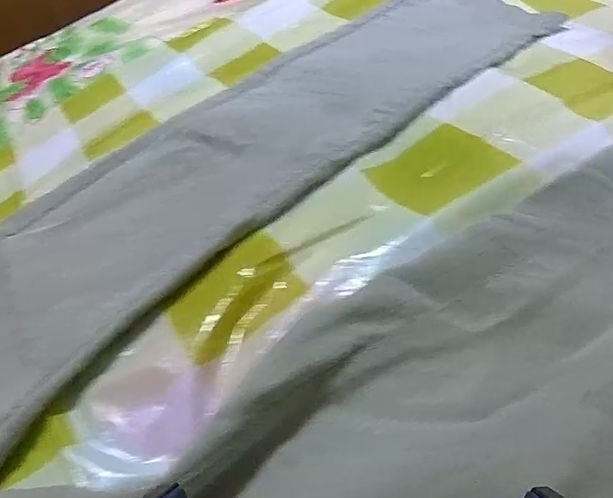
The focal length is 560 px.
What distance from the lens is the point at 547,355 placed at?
17.7 cm

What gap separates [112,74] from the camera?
20.09 inches

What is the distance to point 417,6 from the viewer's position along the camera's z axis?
0.42m

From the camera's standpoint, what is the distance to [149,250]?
0.28 meters

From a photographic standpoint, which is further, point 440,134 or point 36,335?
point 440,134

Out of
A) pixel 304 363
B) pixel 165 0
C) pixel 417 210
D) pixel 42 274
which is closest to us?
pixel 304 363

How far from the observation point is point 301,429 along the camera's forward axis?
18.0 cm

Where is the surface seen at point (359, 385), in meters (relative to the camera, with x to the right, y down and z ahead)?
(0.018, 0.046, 0.188)

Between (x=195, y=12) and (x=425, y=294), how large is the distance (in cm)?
55.1

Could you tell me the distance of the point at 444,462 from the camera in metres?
0.16

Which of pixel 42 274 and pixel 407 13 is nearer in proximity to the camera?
pixel 42 274

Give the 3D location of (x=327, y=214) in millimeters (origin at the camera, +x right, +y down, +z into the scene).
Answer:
(10, -16, 264)

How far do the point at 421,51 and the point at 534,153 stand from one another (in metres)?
0.14

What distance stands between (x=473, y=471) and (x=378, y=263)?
3.91 inches

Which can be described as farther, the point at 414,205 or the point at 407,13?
the point at 407,13

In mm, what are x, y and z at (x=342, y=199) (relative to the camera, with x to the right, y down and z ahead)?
(17, -24, 269)

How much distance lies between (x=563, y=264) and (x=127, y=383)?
17.8 centimetres

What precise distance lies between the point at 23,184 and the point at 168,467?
32.9 centimetres

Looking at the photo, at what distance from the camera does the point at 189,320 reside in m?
0.23

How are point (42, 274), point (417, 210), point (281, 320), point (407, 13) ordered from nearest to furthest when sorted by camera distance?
point (281, 320)
point (417, 210)
point (42, 274)
point (407, 13)

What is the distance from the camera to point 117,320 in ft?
0.77

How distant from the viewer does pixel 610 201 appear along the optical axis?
0.727 ft

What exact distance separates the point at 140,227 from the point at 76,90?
299 mm
